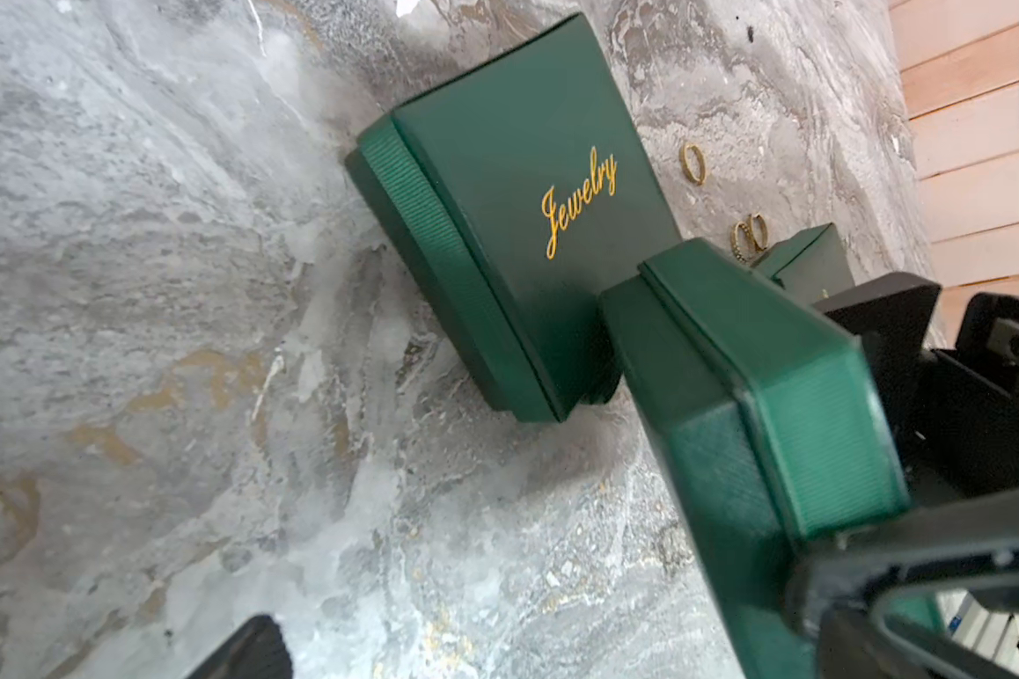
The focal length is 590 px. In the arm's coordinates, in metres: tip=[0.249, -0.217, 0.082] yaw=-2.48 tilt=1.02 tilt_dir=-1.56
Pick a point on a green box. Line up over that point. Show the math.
Green box: pixel (505, 175)
Going straight down, the gripper lands at: (352, 585)
Error right in the image ≈ 0.014 m
Error up in the image ≈ 0.093 m
Image right, in the arm's axes = (cos(yaw), sin(yaw)) = (cos(-2.48), sin(-2.48)) = (-0.789, -0.614)
Image up, in the arm's axes = (-sin(yaw), cos(yaw)) = (0.614, -0.789)
Move = error right · image right + error up · image up = 0.014 · (-0.789, -0.614) + 0.093 · (0.614, -0.789) = (0.046, -0.082) m
Goal = tip + move = (0.249, -0.217) + (0.046, -0.082) = (0.295, -0.299) m
Length of the move = √(0.046² + (-0.082)²) = 0.094 m
Lined up before the move (within 0.02 m)? 0.094 ≥ 0.02, so no
